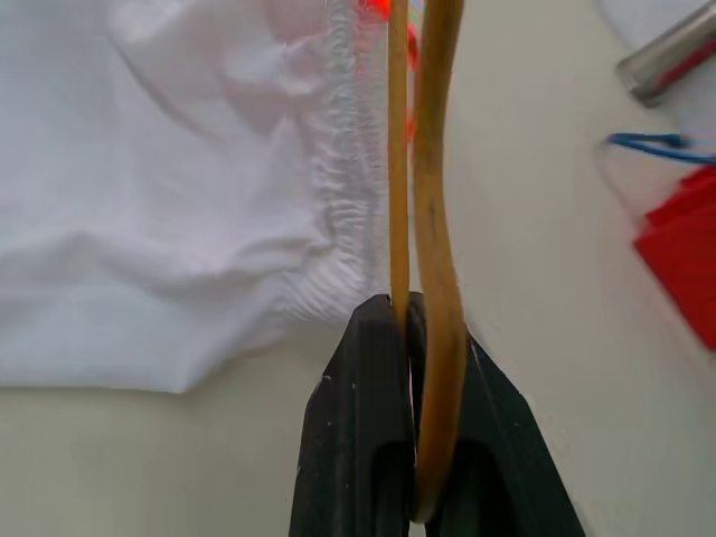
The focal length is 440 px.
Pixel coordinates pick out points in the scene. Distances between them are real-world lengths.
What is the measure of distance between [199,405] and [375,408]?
110 millimetres

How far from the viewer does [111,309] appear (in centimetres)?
14.5

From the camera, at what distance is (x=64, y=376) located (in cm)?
13.5

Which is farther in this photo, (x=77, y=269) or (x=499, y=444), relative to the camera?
(x=77, y=269)

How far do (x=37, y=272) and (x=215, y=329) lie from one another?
0.190ft

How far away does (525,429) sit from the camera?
0.06 metres

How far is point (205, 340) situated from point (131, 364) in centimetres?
2.4

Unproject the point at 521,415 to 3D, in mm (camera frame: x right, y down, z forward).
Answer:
(24, 20, 62)

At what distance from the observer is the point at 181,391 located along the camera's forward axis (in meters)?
0.14

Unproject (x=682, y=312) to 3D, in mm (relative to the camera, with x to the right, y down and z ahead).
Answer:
(252, 32, 336)

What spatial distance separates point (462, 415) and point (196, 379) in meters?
0.11

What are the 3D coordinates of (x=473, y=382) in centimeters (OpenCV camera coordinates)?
(1.8, 1.6, 6.5)

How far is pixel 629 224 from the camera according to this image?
346mm

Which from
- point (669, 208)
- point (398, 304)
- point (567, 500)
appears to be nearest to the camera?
point (567, 500)

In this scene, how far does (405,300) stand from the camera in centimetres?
8.1

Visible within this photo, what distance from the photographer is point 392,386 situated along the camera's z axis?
0.06 meters

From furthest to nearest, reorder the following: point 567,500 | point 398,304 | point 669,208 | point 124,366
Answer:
point 669,208 > point 124,366 > point 398,304 > point 567,500

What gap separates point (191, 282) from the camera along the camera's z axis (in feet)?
0.49

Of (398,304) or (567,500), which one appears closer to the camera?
(567,500)

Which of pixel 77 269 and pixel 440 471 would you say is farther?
pixel 77 269

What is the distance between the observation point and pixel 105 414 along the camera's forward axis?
13.9 centimetres

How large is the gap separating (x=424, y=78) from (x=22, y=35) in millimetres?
192

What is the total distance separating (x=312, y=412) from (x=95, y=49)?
18.6cm
